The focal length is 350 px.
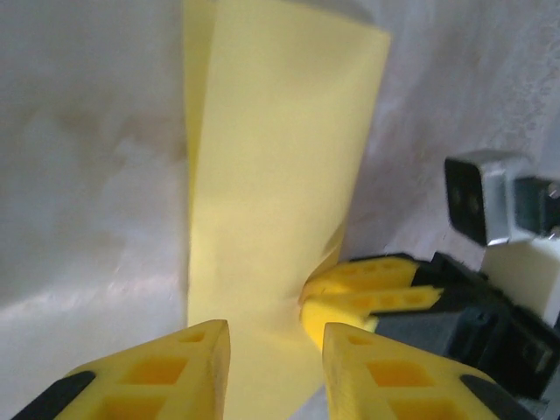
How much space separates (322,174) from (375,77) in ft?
0.19

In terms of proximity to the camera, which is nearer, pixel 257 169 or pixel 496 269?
pixel 257 169

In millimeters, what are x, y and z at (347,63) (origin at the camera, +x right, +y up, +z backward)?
(33, 67, -155)

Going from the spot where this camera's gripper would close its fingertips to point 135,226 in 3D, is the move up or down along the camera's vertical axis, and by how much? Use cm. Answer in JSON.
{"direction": "up", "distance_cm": 3.0}

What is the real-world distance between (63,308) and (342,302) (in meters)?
0.11

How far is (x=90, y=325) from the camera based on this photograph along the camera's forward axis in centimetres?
11.0

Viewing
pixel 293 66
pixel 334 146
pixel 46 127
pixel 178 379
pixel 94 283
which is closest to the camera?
pixel 178 379

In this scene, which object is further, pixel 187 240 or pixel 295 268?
pixel 295 268

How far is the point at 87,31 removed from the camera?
0.09 metres

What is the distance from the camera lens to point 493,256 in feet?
0.56

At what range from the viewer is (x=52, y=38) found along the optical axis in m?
0.08

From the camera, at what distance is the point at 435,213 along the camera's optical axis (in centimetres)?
28.9

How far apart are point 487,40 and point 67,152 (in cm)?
29.0

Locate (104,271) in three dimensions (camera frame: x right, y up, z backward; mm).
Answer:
(-53, -18, -108)

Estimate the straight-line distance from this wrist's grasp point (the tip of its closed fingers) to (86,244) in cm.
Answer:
6.2

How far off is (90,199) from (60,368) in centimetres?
5.6

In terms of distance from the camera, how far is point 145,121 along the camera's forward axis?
102 millimetres

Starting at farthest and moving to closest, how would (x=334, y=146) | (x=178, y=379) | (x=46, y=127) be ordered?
(x=334, y=146) → (x=46, y=127) → (x=178, y=379)

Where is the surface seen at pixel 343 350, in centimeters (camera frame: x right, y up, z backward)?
(1.5, -2.9, -7.3)

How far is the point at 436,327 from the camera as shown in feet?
0.46

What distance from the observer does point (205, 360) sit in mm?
68

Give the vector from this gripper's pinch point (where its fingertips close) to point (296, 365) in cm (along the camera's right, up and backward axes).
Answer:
(1.2, -5.8, -11.3)

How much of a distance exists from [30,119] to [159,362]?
6.6cm

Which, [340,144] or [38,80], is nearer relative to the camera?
[38,80]

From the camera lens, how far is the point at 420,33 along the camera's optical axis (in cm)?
18.8

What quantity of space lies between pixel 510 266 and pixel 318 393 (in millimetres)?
153

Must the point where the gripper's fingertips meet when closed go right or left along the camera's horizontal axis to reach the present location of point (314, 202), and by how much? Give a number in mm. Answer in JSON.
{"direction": "right", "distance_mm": 19}
